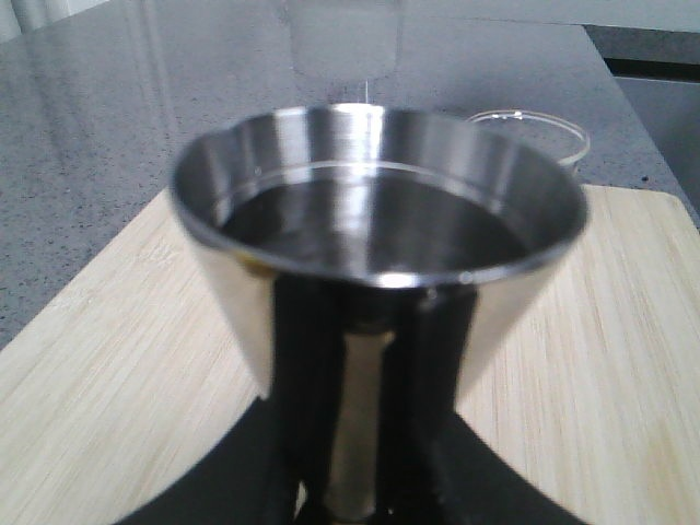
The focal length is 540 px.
Guess how far the spot at (43, 493) is from the lens. -> about 15.3 cm
Which is the more faraway one, the spot at (139, 400) or the spot at (497, 240)? -> the spot at (139, 400)
How far does the camera sit from the spot at (551, 376)? -> about 19.9 cm
How far back from the spot at (391, 482) is the spot at (26, 292) along the optical axis? -> about 17.8 cm
Is the spot at (140, 322) more than 45 cm from where the picture was taken? -> no
The spot at (26, 292) to the spot at (551, 376), how far? -> about 22.8 cm
